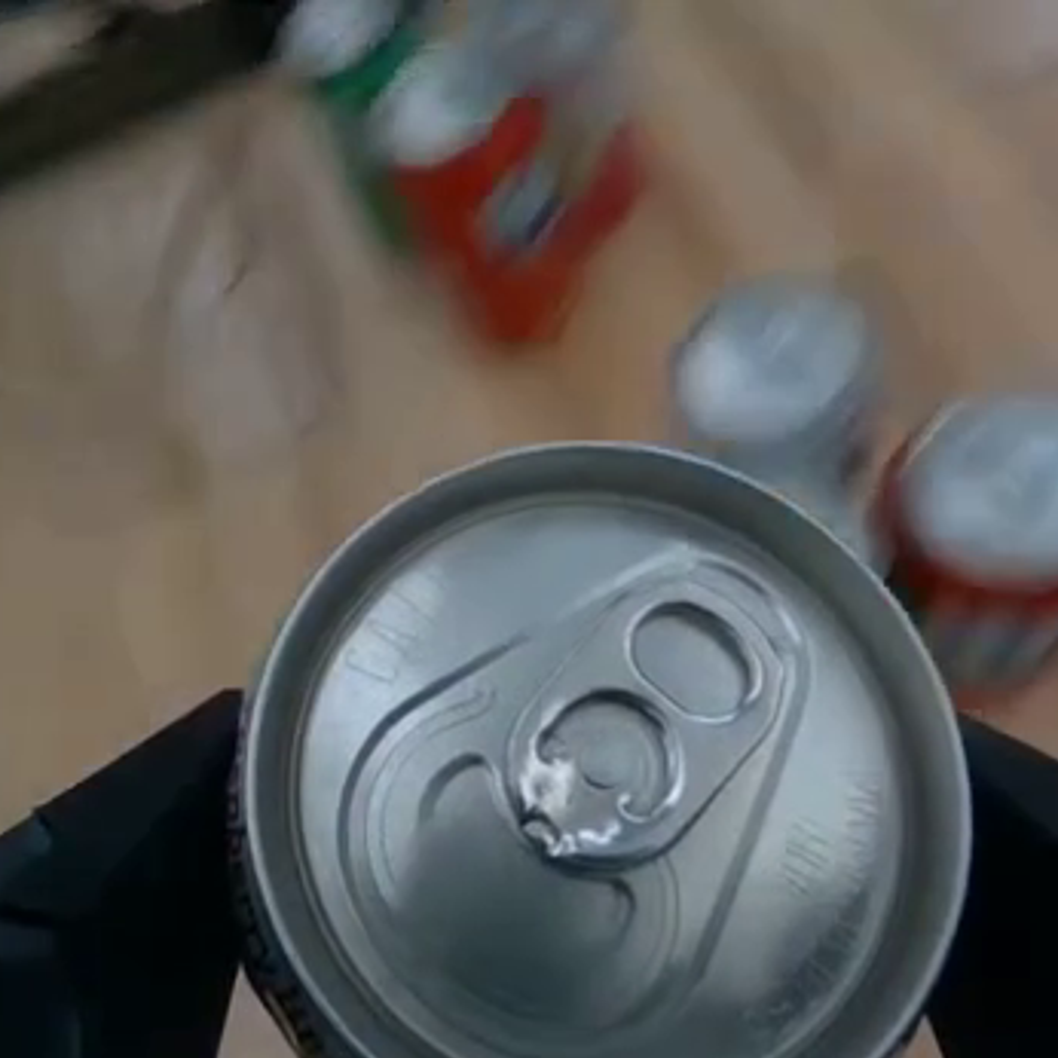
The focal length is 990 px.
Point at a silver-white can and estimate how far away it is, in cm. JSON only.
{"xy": [603, 821], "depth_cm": 8.6}
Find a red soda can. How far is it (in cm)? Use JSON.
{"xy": [1016, 499], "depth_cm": 24.5}
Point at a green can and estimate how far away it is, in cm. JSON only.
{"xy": [331, 62], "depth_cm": 42.3}
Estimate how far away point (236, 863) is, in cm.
8.0
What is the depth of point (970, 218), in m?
0.421
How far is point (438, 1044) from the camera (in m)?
0.079
